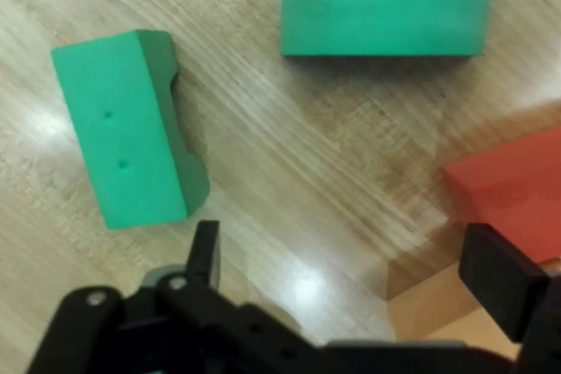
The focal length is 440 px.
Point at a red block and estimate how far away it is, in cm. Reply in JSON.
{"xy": [554, 187], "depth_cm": 15.7}
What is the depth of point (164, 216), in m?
0.182
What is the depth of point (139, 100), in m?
0.170
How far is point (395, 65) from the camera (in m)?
0.188
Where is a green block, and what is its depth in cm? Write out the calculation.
Pixel: (116, 70)
Opposite edges: (109, 37), (157, 222)
Size in the image = √((157 − 109)² + (222 − 37)²) = 191 px
Real size ≈ 7.4 cm
Depth = focal length × real size ÷ size in the image = 440 × 7.4 ÷ 191 = 17.0 cm
